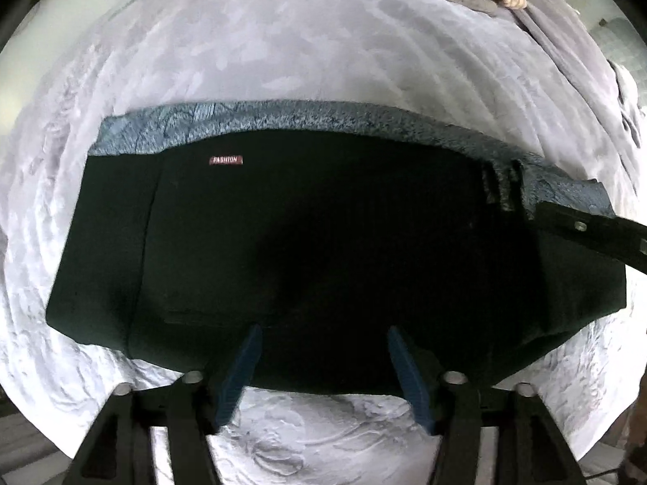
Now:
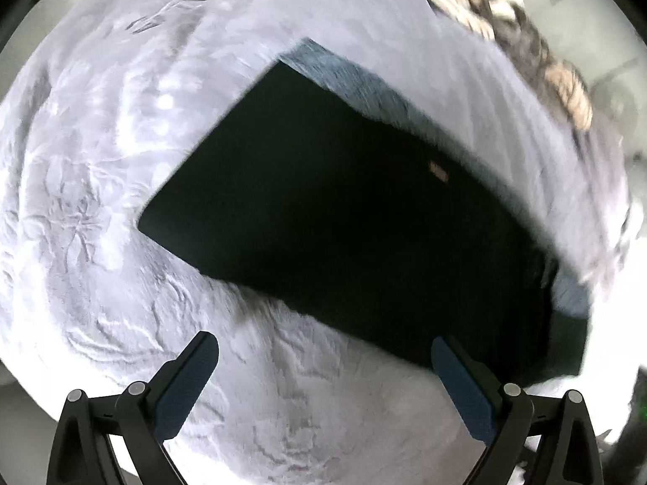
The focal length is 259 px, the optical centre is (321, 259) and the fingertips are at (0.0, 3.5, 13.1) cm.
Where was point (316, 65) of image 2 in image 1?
[109, 140]
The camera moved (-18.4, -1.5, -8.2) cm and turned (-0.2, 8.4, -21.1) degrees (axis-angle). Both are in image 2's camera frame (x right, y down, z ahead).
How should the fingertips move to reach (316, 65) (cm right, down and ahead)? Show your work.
Same point in image 1: (109, 140)
Lens distortion: too large to triangulate
Depth ≈ 18.8 cm
Right of the camera ≈ -0.5 cm
Down from the camera ≈ -17.7 cm
Offset = (right, down, depth) − fingertips = (-0.5, -17.7, 18.8) − (0.0, 3.5, 13.1) = (-0.5, -21.2, 5.7) cm
If I closed now, would that point be between the fingertips? no
